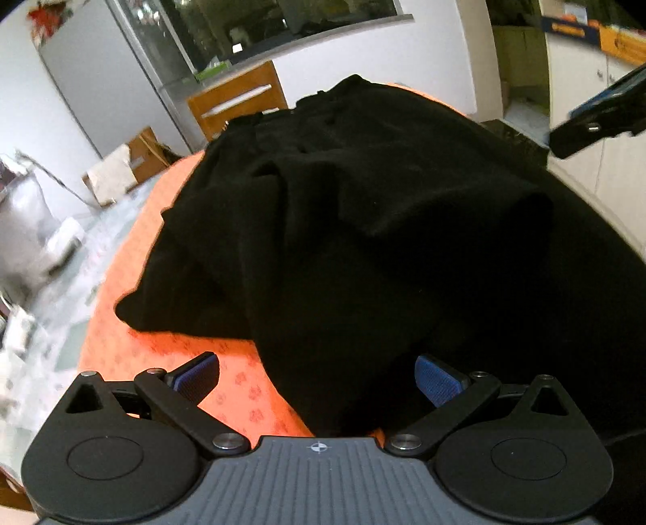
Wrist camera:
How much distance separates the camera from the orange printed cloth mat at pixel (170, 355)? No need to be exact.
I'd say 24 cm.
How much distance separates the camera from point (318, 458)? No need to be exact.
I'd say 5 cm.
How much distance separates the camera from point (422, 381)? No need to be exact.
I'd say 12 cm.
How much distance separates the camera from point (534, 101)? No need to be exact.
I'd say 189 cm.
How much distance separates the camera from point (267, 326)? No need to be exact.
I'd say 18 cm.
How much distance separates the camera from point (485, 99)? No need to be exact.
I'd say 172 cm.
